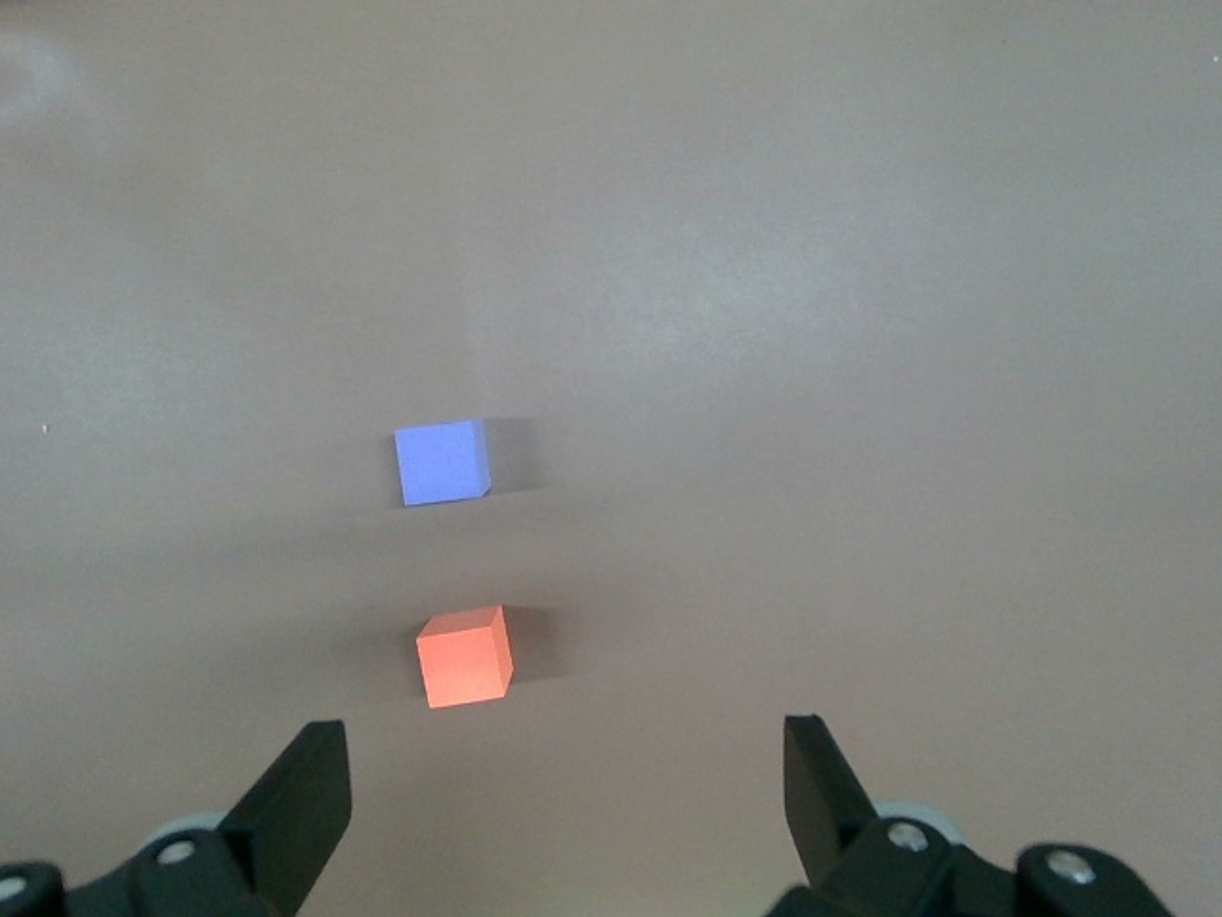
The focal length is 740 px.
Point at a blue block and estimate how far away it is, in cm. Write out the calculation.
Position in the image: (443, 457)
Opposite edges: (399, 468), (486, 457)
Size in the image = √((486 - 399)² + (468 - 457)²) = 88 px
Actual size ≈ 6.7 cm
Distance = focal length × actual size / size in the image = 740 × 6.7 / 88 = 56.3 cm
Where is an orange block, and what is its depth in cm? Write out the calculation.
Position in the image: (464, 644)
Opposite edges: (457, 612), (472, 702)
Size in the image = √((472 - 457)² + (702 - 612)²) = 91 px
Actual size ≈ 7.6 cm
Distance = focal length × actual size / size in the image = 740 × 7.6 / 91 = 61.8 cm
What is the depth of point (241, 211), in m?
0.611
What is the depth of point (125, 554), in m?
0.642
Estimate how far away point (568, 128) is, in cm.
60.5
